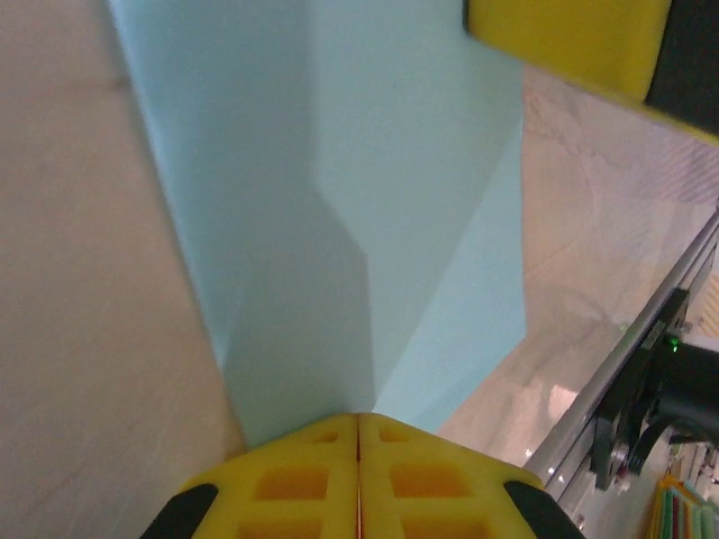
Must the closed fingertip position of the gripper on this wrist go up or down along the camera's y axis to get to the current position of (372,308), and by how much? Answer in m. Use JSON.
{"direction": "up", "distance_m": 0.027}

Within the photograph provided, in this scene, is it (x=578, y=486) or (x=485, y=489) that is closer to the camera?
(x=485, y=489)

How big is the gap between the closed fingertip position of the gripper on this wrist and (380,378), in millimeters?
14

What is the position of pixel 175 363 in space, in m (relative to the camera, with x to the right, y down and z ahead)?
(-0.026, 0.013, 0.063)

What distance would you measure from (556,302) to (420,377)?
0.09 metres

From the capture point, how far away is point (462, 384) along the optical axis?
0.422 feet

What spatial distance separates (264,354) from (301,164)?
32 millimetres

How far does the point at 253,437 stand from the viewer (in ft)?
0.25

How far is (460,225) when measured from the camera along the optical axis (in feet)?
0.36

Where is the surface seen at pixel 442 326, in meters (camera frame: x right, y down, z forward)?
(0.023, 0.014, 0.113)

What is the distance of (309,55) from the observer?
6.8cm

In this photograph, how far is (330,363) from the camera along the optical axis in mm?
86

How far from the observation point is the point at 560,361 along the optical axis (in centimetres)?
19.0

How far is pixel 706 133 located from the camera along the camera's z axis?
74mm

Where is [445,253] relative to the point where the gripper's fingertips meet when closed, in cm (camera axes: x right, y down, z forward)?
(2.2, -3.9, 1.4)

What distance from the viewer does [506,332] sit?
143 mm

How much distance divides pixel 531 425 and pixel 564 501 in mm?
106

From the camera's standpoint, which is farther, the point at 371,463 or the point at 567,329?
the point at 567,329

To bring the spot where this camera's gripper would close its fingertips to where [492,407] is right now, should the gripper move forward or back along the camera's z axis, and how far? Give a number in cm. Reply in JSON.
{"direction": "forward", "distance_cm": 5.6}

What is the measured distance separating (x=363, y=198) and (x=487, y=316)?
66 millimetres

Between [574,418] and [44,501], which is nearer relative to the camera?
[44,501]

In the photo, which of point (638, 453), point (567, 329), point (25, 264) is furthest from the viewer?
point (638, 453)

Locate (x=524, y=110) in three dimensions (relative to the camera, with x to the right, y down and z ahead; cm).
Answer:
(4.7, -4.4, 12.0)

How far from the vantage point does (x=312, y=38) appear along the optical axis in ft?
0.22

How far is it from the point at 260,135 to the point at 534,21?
5.6 cm

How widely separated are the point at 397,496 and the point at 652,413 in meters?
0.33

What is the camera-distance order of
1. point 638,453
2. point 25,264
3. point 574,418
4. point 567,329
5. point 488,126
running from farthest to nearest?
point 638,453 → point 574,418 → point 567,329 → point 488,126 → point 25,264
